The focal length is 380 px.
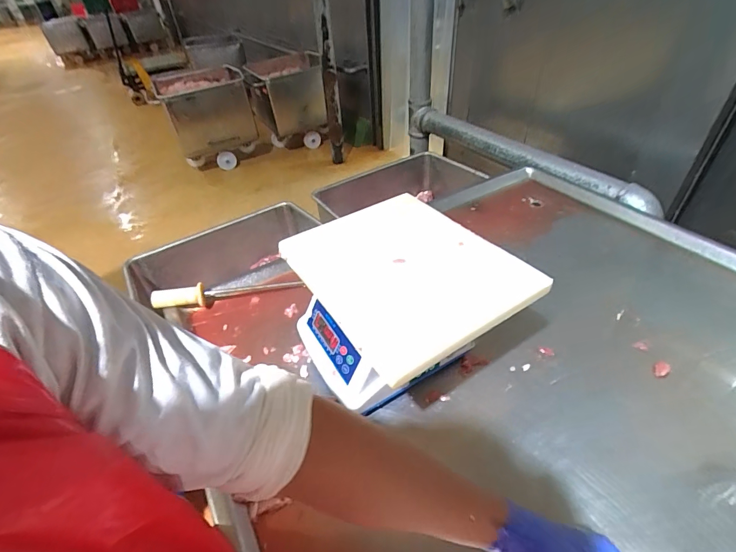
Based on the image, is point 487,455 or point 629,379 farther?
point 629,379

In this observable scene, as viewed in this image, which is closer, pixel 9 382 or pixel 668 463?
pixel 9 382

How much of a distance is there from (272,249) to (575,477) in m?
1.381

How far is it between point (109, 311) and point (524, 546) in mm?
382

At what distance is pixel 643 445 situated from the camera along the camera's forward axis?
56.1 cm

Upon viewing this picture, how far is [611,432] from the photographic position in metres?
0.578

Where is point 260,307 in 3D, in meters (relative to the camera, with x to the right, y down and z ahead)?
(-0.243, 0.070, 0.851)

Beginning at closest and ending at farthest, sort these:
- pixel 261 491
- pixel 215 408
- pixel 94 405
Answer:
pixel 94 405 < pixel 215 408 < pixel 261 491

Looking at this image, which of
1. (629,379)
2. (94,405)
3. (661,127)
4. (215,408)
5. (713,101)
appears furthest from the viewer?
(661,127)

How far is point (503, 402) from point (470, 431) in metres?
0.077

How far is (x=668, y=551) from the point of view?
18.12 inches

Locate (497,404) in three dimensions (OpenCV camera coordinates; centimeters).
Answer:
(21.2, 21.1, 62.0)

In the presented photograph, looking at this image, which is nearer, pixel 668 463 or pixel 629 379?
pixel 668 463

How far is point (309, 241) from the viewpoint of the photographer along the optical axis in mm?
694

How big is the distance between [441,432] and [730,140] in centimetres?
170.1

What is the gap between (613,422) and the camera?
0.591m

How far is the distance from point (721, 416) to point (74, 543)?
2.636 feet

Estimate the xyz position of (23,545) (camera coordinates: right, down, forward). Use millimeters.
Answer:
(-156, 122, 171)

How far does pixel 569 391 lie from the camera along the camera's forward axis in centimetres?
63.7

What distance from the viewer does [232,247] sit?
165.3 cm

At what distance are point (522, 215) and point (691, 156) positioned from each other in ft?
2.825

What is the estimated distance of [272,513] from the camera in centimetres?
52.4

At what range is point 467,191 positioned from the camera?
1.145 metres
